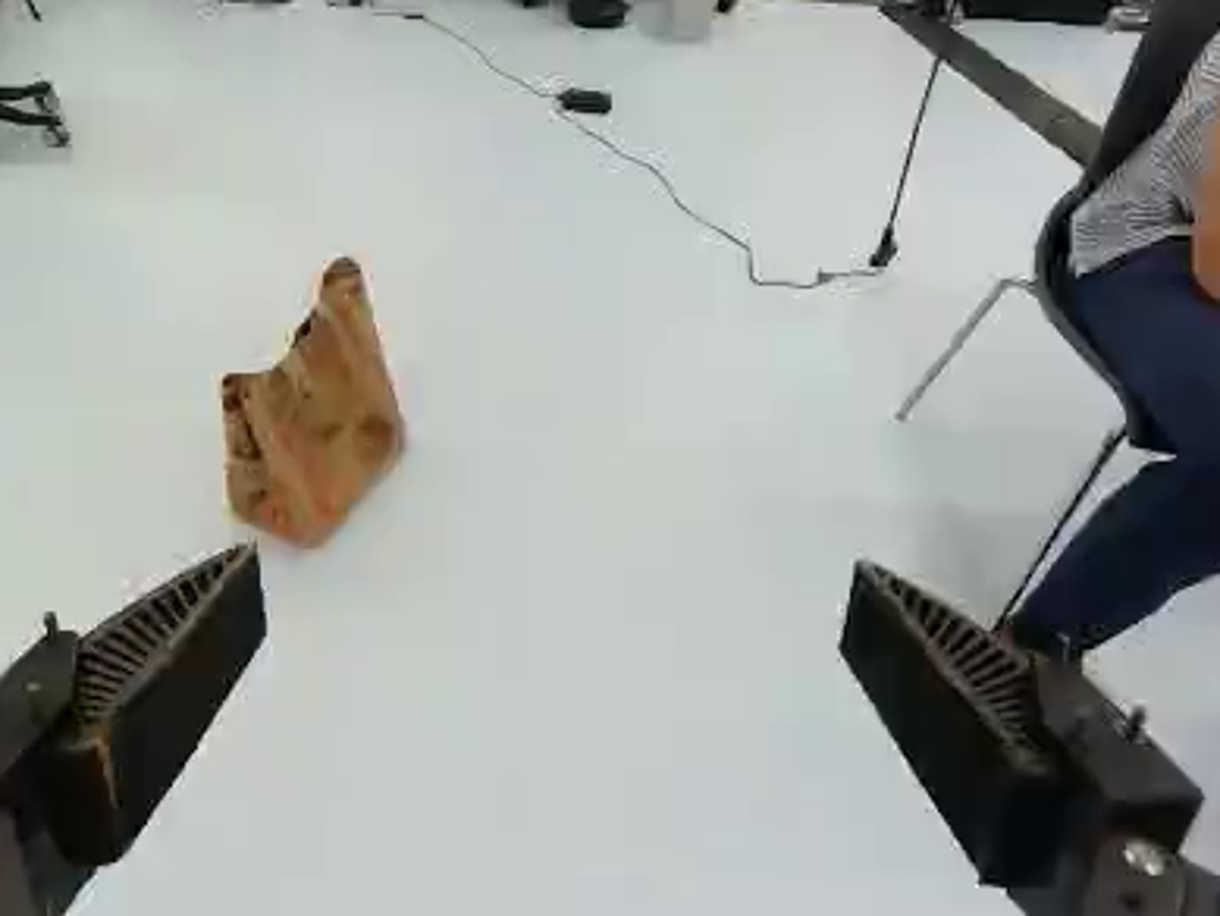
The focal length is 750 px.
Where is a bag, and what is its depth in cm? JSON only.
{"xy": [315, 412], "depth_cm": 122.7}
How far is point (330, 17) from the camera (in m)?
3.811
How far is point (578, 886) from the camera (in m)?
0.892
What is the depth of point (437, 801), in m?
0.964
